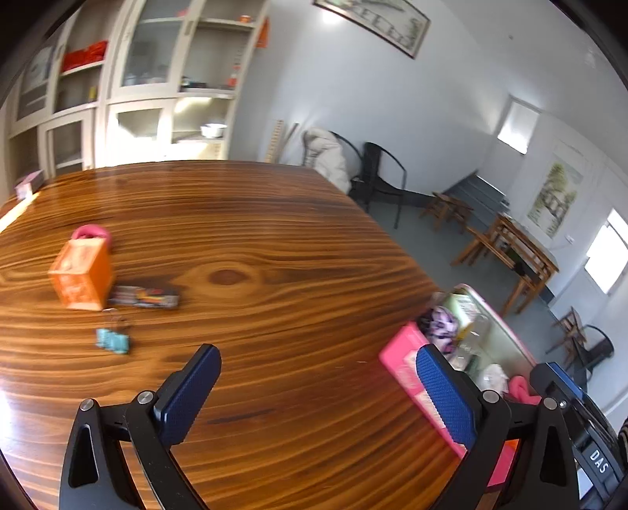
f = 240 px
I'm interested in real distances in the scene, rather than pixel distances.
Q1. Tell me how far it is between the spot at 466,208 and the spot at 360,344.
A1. Roughly 11.9 ft in a straight line.

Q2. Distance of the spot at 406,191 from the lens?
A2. The depth is 9.5 ft.

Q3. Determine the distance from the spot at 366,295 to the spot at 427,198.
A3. ~11.3 ft

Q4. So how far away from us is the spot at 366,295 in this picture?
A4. 1.0 ft from the camera.

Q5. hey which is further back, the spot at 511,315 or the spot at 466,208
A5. The spot at 466,208 is further.

